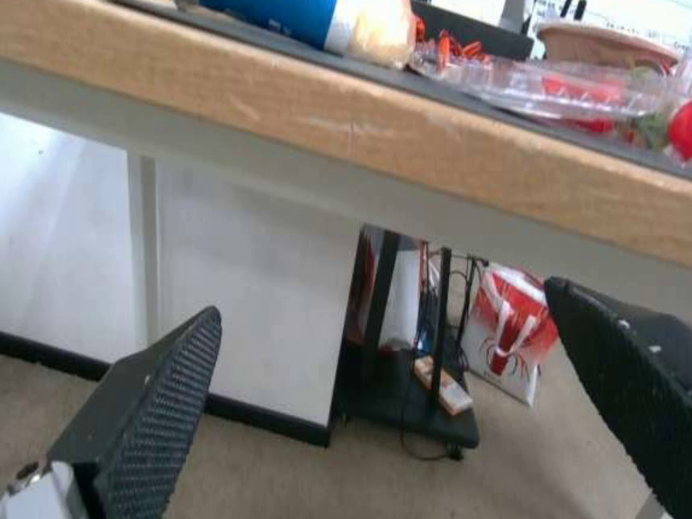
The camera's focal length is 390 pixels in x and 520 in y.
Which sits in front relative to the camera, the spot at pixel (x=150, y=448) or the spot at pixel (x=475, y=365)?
the spot at pixel (x=150, y=448)
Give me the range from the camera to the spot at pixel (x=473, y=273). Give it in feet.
5.2 feet
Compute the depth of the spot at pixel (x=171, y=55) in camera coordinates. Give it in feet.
0.5 feet
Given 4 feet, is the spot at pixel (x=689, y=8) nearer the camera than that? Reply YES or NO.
NO
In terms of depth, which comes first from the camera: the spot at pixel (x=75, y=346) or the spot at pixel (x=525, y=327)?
the spot at pixel (x=75, y=346)
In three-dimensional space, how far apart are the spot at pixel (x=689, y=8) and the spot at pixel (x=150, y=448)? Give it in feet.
10.3 feet
